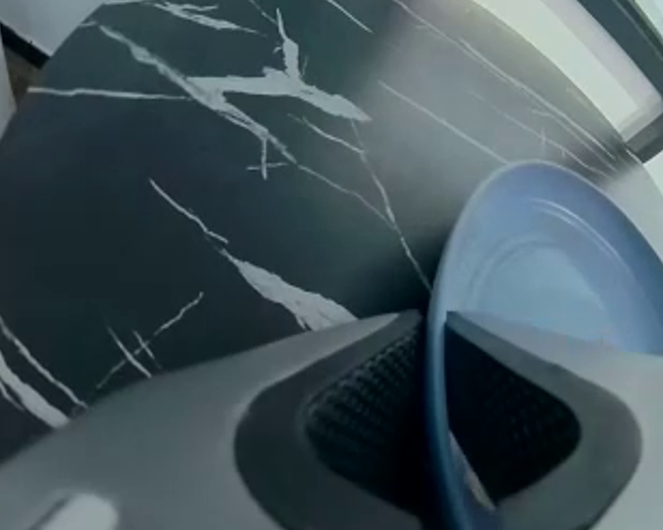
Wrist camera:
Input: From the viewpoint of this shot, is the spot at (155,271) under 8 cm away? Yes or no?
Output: no
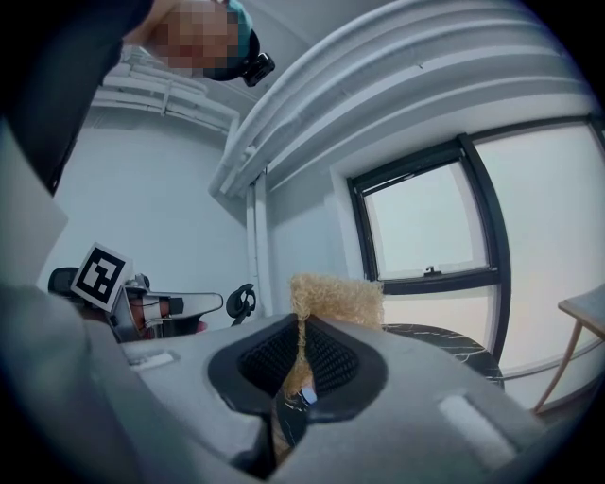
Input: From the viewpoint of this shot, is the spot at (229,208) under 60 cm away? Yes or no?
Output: no
